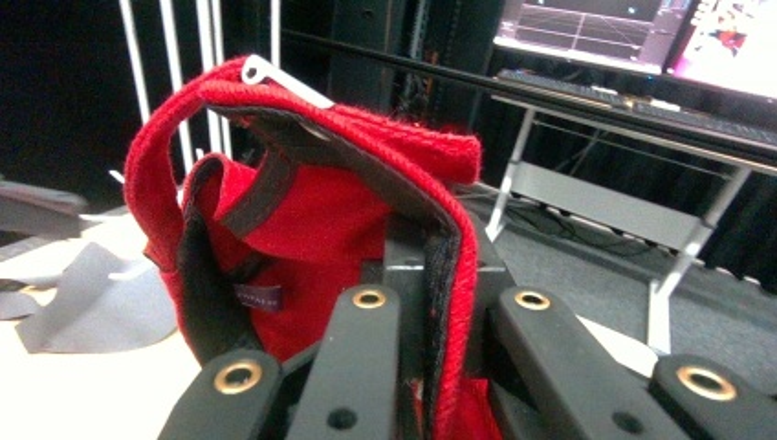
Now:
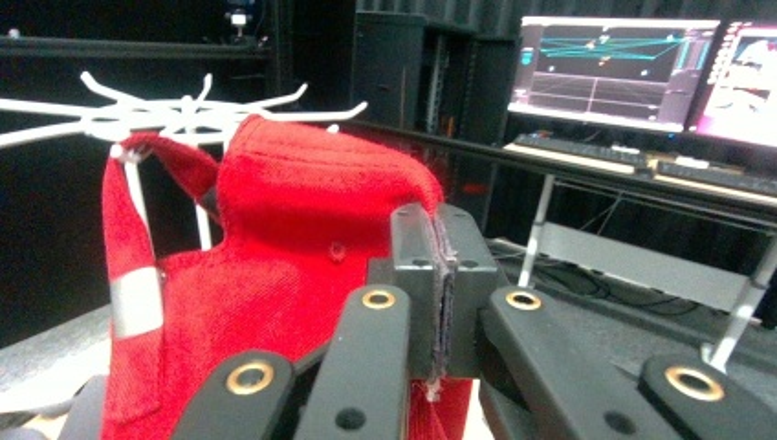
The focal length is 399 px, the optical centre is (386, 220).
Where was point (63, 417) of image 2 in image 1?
[52, 290]
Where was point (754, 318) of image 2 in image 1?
[698, 259]
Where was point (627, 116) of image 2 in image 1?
[609, 55]
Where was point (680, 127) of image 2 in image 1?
[659, 69]
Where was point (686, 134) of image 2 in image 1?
[664, 77]
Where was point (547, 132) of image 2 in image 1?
[528, 70]
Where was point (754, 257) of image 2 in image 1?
[708, 199]
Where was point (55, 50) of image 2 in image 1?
out of view
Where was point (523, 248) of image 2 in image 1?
[496, 190]
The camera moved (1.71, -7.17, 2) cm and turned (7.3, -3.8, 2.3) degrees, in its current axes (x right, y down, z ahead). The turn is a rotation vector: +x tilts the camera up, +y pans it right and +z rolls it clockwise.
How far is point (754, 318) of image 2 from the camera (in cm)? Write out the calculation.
Match in image 1: (698, 259)
Lens distortion: small
Corrected for the turn = (698, 259) rotated by (-7.3, 3.8, -2.3) degrees = (752, 301)
Disparity in y = 301 − 318 = -17 px
Pixels from centre = 301 − 220 = 81 px
Depth = (focal length × move down − pixels from centre × move ahead) ÷ disparity = (399 × (-7.17) − 81 × 2) ÷ (-17) = (-2860.83 − 162) ÷ (-17) = -3022.83 ÷ (-17) = 177.8 cm
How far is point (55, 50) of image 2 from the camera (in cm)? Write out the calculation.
Match in image 1: out of view, so can't triangulate
Depth by eye ≈ 91.0 cm
